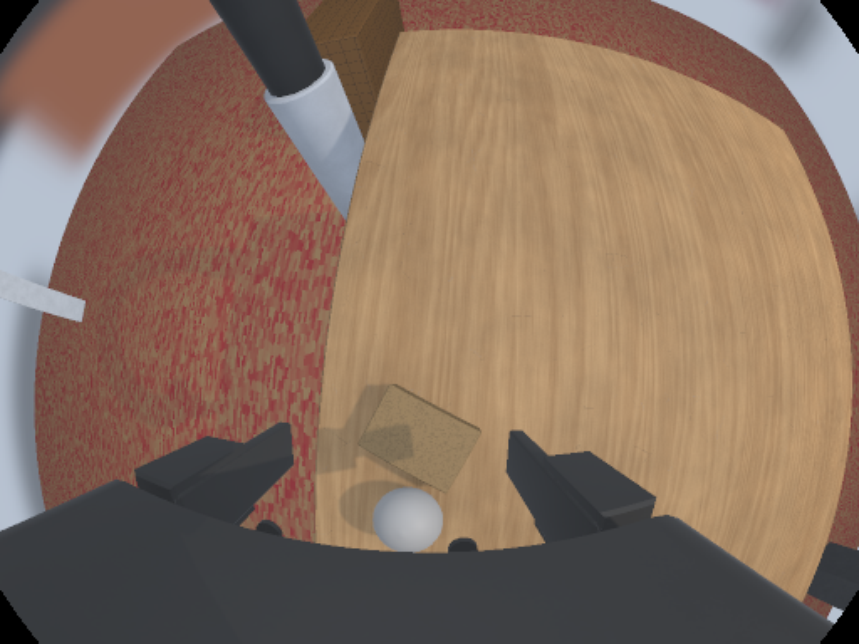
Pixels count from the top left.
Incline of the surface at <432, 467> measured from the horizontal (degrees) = 0°
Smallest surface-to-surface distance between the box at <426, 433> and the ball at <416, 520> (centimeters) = 0.6 centimeters
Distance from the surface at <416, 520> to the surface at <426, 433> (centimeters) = 5.2 centimeters
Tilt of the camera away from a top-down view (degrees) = 13°
